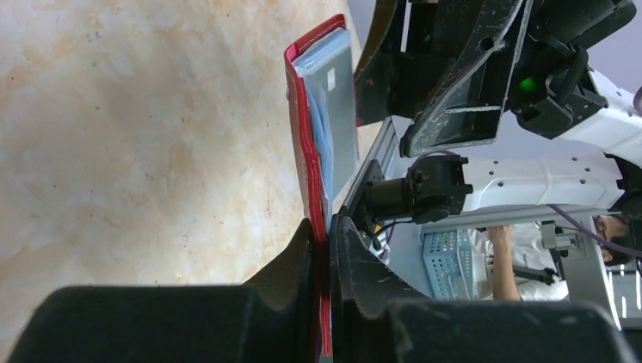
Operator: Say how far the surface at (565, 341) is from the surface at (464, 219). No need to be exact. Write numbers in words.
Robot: nine hundred millimetres
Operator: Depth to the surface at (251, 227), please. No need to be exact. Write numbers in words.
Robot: three hundred twenty-two millimetres
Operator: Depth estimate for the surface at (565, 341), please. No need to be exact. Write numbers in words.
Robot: thirty-one millimetres
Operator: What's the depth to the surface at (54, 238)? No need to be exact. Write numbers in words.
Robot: one hundred eighty-one millimetres
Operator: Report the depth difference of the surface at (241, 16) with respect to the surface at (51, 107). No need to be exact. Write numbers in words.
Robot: one hundred seventy millimetres
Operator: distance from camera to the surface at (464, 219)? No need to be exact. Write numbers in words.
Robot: eight hundred seventy millimetres
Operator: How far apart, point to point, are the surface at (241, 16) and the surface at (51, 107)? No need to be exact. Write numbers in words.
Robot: two hundred seventeen millimetres
